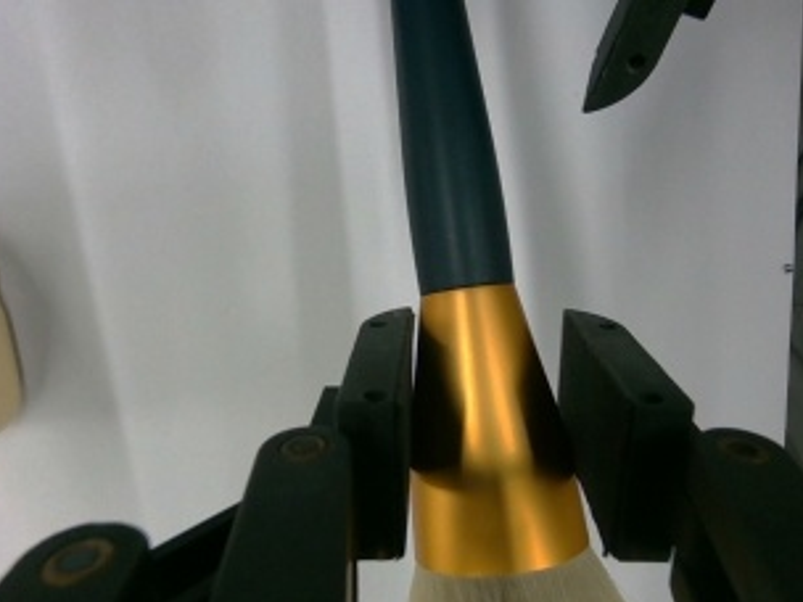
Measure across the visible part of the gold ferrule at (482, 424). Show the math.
Actual span ~ 3.9 cm
Edge pixels: (462, 288), (506, 575)
Span in pixels = sqrt((506 - 462)**2 + (575 - 288)**2) = 290 px
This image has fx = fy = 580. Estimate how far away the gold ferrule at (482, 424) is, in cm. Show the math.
Distance = focal length * actual span / span in pixels = 580 * 3.9 / 290 = 7.8 cm
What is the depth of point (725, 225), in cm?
18.2
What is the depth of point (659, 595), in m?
0.209
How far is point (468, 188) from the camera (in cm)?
8.4
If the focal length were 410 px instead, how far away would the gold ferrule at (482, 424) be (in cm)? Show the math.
Distance = focal length * actual span / span in pixels = 410 * 3.9 / 290 = 5.5 cm
